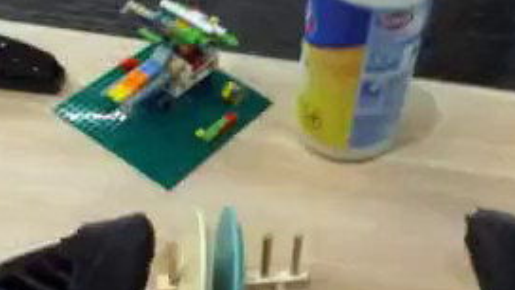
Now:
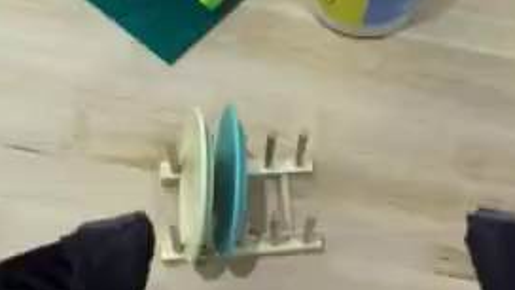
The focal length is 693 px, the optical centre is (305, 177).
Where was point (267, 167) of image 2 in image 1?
[264, 277]
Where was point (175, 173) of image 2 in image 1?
[172, 284]
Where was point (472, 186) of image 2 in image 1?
out of view
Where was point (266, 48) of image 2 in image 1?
[258, 173]
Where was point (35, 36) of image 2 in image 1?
[39, 169]
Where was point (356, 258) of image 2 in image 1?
out of view
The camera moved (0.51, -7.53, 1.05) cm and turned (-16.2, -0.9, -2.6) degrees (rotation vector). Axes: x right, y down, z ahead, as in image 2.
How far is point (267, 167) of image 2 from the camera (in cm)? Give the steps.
Match in image 1: (264, 277)
Lens distortion: small
With the camera's turn undone = (264, 277) rotated by (16.2, 0.9, 2.6) degrees = (275, 78)
Disparity in y = 78 - 167 = -89 px
Pixels from centre = 78 - 177 = -99 px
Depth = (focal length * move down - pixels from centre * move ahead) / disparity = (693 * (-7.53) - (-99) * 1.05) / (-89) = (-5218.29 - (-103.95)) / (-89) = -5114.34 / (-89) = 57.5 cm
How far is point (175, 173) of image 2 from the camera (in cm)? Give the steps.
Match in image 1: (172, 284)
Lens distortion: small
With the camera's turn undone = (172, 284) rotated by (16.2, 0.9, 2.6) degrees = (183, 81)
Disparity in y = 81 - 173 = -92 px
Pixels from centre = 81 - 177 = -96 px
Depth = (focal length * move down - pixels from centre * move ahead) / disparity = (693 * (-7.53) - (-96) * 1.05) / (-92) = (-5218.29 - (-100.8)) / (-92) = -5117.49 / (-92) = 55.6 cm
